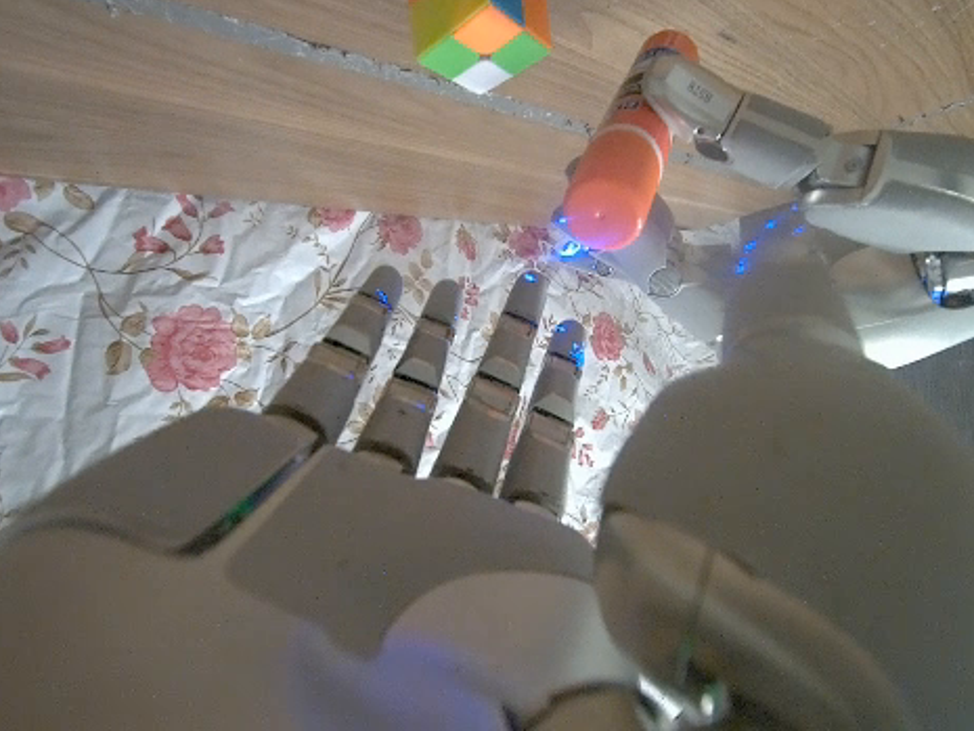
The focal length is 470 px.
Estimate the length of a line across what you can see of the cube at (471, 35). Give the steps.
Physical span ≈ 6.4 cm
Edges: (415, 35), (549, 35)
Span in the image = 549 - 415 = 134 px
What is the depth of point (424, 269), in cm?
61.3
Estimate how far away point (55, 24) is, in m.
0.241
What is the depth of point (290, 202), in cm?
50.7
